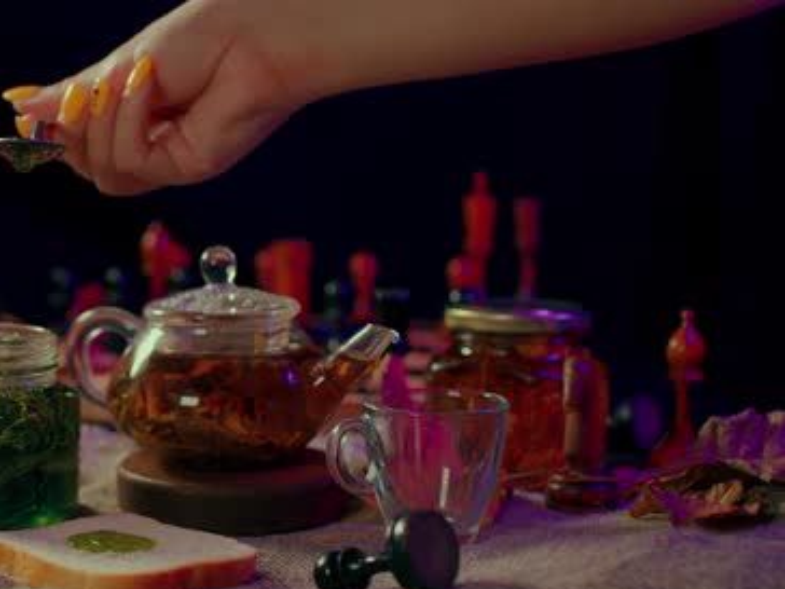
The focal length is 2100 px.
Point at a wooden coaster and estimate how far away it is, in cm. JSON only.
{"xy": [231, 497], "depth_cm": 104.3}
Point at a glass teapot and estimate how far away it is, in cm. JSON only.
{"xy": [218, 372], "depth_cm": 105.5}
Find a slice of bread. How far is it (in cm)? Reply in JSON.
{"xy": [115, 568], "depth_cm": 94.0}
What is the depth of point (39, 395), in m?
1.053
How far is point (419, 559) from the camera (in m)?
0.893
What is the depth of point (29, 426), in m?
1.043
